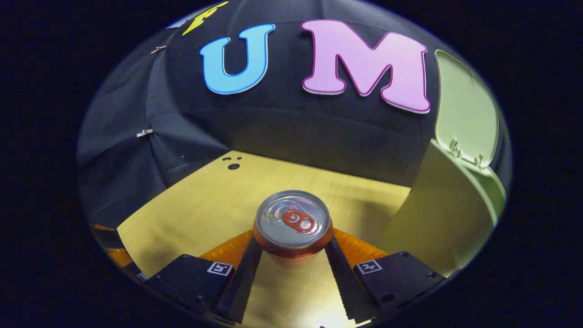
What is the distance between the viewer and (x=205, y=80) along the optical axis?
40.0 centimetres

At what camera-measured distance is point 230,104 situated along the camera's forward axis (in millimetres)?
482

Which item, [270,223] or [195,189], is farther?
[195,189]

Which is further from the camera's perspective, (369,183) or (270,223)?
(369,183)

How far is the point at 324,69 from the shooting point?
294 millimetres

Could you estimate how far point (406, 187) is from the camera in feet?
1.468

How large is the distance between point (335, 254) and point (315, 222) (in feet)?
0.117

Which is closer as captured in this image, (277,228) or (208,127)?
(277,228)

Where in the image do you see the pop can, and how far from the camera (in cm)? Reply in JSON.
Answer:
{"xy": [292, 223], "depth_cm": 9.9}

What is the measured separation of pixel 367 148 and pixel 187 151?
896 millimetres

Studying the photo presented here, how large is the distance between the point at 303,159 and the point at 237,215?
34.6 cm

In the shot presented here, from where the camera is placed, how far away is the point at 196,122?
2.021ft

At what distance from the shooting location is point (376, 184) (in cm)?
48.7

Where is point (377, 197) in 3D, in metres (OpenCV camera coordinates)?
(0.293, 0.108, 0.426)

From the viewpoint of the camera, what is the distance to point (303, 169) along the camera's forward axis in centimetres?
59.6

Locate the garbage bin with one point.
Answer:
(444, 218)

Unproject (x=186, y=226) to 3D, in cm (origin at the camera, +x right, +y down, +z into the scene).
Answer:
(-29.4, 18.2, 30.4)

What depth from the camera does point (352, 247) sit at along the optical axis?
95mm

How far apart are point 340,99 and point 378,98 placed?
0.350 ft
